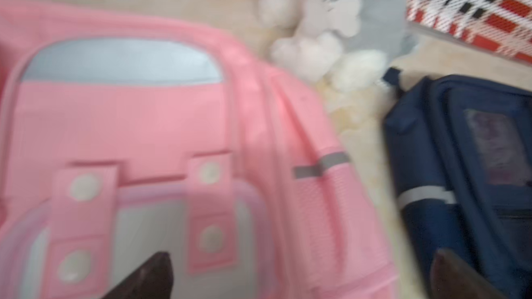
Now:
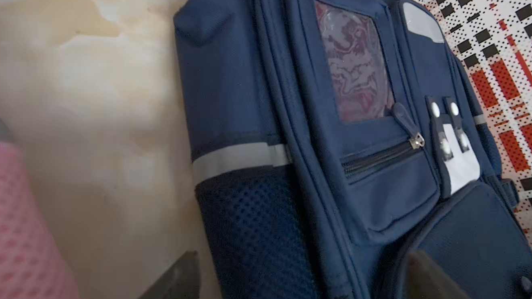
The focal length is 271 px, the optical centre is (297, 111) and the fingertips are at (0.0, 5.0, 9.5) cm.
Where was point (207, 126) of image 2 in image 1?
[408, 176]
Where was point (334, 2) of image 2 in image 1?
[479, 107]
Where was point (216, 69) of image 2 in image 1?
[411, 147]
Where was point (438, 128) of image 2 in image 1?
out of view
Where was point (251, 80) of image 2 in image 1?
[430, 154]
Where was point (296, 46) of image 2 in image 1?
[456, 136]
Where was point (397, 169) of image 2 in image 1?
out of view
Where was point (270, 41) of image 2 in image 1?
[440, 133]
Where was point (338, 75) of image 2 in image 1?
[484, 155]
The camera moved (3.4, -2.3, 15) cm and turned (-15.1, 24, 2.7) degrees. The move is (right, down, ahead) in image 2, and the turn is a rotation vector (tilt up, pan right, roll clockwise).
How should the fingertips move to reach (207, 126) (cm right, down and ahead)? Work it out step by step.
Match in image 1: (408, 176)
Lens distortion: small
With the camera's turn undone = (408, 176) rotated by (15.1, -24, -2.7) degrees = (288, 98)
Disparity in x = 288 - 207 = 81 px
Pixels from centre = 288 - 297 = -9 px
Depth = (focal length * move right - pixels from centre * move ahead) / disparity = (271 * 3.4 - (-9) * 15) / 81 = (921.4 - (-135)) / 81 = 1056.4 / 81 = 13.0 cm
Right of the camera = (x - centre x) * depth / focal length = (207 - 297) * 13.0 / 271 = -4.3 cm
Down from the camera = (y - centre y) * depth / focal length = (126 - 111) * 13.0 / 271 = 0.7 cm
From the fingertips = (right, down, depth) - fingertips = (-4.3, 0.7, 13.0) - (0.0, 5.0, 9.5) = (-4.3, -4.3, 3.5) cm
Between the fingers? no
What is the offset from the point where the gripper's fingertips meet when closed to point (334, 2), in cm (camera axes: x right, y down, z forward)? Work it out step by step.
Match in image 1: (479, 107)
Lens distortion: small, but non-square pixels can throw off triangulation
Depth by eye ~ 19.5 cm
Right of the camera ~ 2.7 cm
Down from the camera ~ -7.4 cm
From the fingertips = (right, down, depth) - fingertips = (2.7, -7.4, 19.5) - (0.0, 5.0, 9.5) = (2.7, -12.4, 10.0) cm
Between the fingers? no
